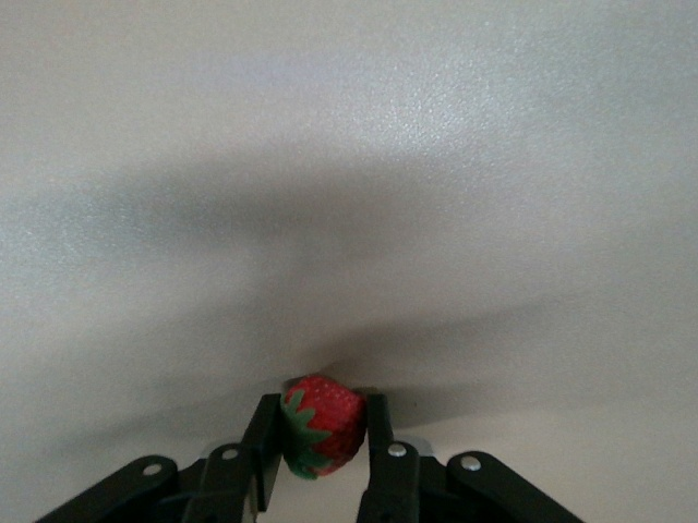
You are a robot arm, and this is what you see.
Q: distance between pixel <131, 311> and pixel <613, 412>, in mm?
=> roughly 186 mm
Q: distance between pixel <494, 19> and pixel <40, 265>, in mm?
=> roughly 176 mm
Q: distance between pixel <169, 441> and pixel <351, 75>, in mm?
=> roughly 154 mm
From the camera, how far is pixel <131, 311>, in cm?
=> roughly 15 cm
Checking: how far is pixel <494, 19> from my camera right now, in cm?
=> roughly 13 cm
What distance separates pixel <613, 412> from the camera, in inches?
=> roughly 6 in
